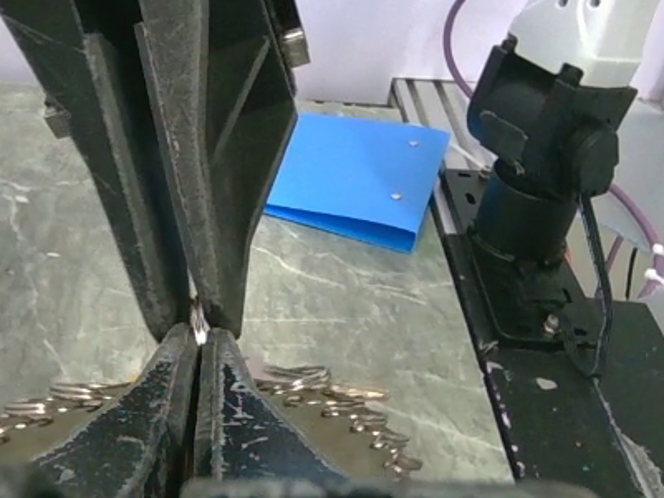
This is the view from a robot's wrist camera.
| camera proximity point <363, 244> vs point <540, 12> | Point <540, 12>. |
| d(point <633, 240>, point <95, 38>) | 51 centimetres. |
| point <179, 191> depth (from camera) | 14 centimetres. |
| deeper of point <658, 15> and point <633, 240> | Point <658, 15>. |
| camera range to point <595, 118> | 44 centimetres. |
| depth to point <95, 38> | 14 centimetres. |
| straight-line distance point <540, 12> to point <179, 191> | 35 centimetres. |
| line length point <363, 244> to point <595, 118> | 18 centimetres. |
